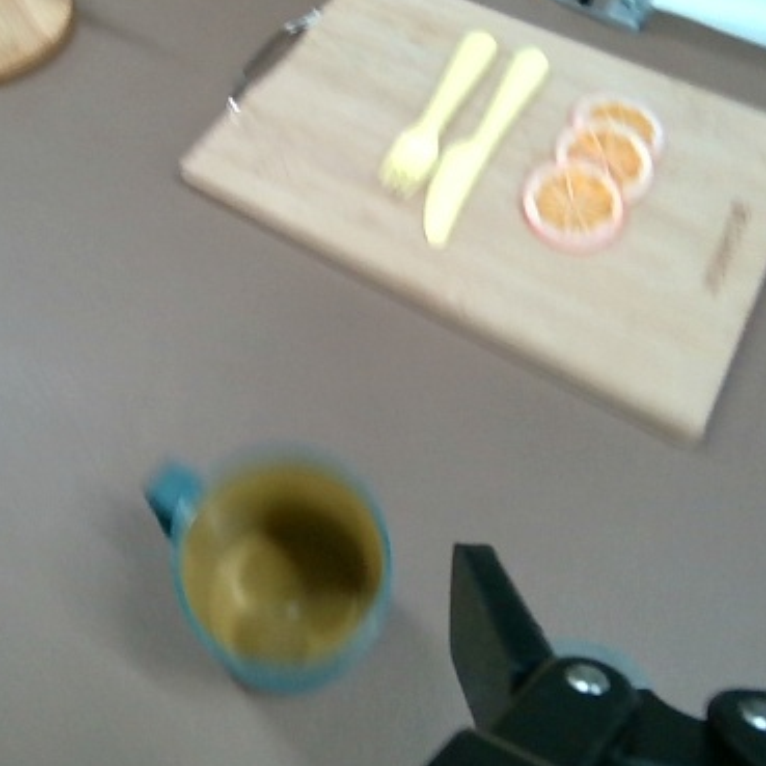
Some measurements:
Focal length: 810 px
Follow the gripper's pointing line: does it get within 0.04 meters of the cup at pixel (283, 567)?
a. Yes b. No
b
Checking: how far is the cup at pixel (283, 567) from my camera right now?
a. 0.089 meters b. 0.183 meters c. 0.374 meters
c
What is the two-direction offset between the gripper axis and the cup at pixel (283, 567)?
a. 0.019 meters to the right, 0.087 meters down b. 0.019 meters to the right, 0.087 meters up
a
